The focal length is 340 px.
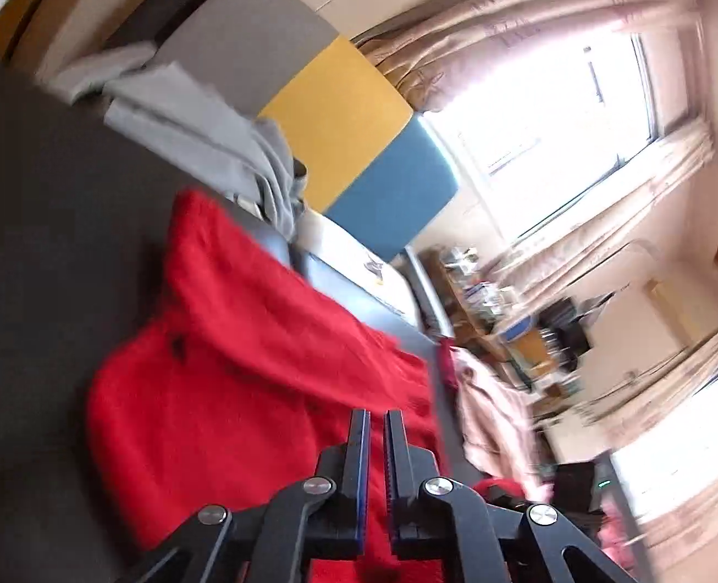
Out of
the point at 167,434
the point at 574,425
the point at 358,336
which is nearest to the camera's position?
the point at 167,434

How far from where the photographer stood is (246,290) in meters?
0.32

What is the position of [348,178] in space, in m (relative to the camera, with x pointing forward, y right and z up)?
(1.063, -0.035, 0.369)

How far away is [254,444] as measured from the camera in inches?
9.39

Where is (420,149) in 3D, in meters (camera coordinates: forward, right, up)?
(1.093, 0.209, 0.499)

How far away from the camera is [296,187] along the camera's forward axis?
0.91 meters

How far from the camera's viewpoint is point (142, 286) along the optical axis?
10.29 inches

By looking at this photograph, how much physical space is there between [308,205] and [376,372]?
2.533 ft

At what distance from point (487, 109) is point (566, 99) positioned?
51.5 cm

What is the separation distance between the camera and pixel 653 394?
2.09m

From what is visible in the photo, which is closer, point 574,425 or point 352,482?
point 352,482

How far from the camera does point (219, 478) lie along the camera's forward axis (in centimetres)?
19.5

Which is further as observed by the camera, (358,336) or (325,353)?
(358,336)

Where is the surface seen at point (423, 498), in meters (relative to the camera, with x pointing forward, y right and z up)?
(0.071, 0.016, -0.051)

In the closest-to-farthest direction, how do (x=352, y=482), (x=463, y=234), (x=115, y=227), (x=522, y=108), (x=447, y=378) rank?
(x=352, y=482) < (x=115, y=227) < (x=447, y=378) < (x=522, y=108) < (x=463, y=234)

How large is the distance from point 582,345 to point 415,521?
10.007 ft

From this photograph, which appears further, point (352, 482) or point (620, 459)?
point (620, 459)

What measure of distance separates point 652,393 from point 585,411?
2.350 ft

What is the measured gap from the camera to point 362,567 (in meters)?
0.22

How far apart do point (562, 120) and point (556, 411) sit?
2.52 m

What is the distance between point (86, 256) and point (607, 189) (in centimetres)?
224.7

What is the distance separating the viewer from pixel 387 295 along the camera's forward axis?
40.40 inches

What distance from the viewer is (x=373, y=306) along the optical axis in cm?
65.6
